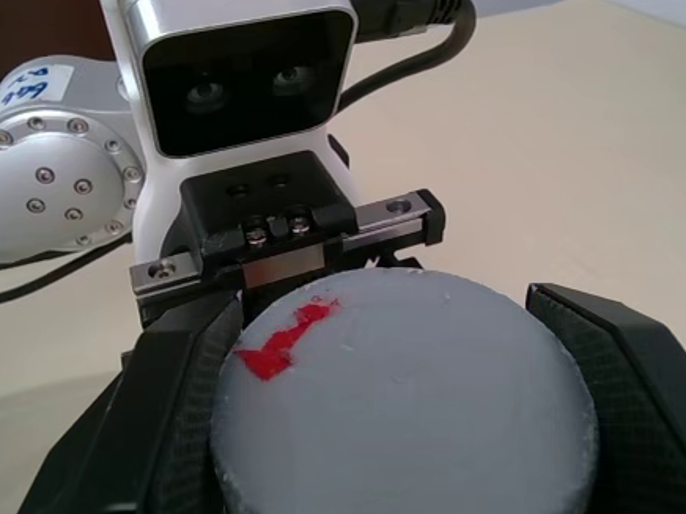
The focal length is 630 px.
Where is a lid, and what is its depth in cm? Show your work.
Location: (398, 422)
Endpoints: (213, 451), (597, 451)
Size in pixels = 597 - 213 = 384 px
Physical size ≈ 4.4 cm
Depth = focal length · physical size / size in pixels = 630 · 4.4 / 384 = 7.2 cm
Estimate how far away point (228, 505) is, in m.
0.07
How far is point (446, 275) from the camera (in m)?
0.10
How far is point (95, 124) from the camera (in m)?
0.20
